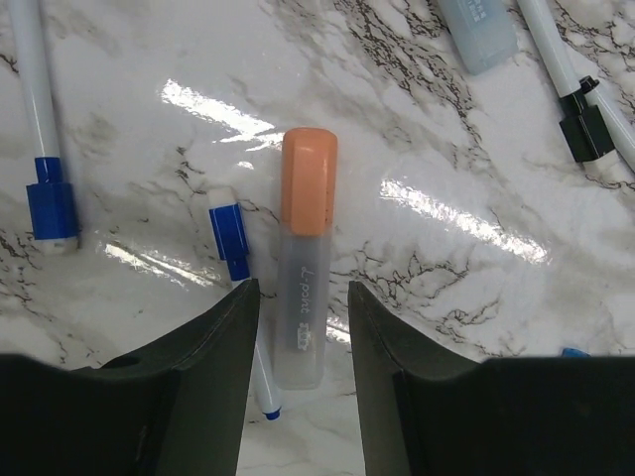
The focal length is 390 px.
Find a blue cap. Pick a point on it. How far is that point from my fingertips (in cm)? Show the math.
Where the fingertips would meet: at (303, 291), depth: about 14.9 cm
Blue cap: at (52, 202), depth: about 15.5 cm
Ahead = object depth - fingertip depth = 15.5 - 14.9 = 0.6 cm
Right of the fingertips: about -10.2 cm
Down from the fingertips: about -3.5 cm
Straight-line distance = sqrt(ahead^2 + right^2 + down^2) = sqrt(0.6^2 + (-10.2)^2 + (-3.5)^2) = 10.8 cm
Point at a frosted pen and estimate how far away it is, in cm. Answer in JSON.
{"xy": [310, 149], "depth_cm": 13.7}
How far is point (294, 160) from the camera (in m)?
0.137
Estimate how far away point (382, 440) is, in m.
0.066
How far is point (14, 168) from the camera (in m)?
0.163
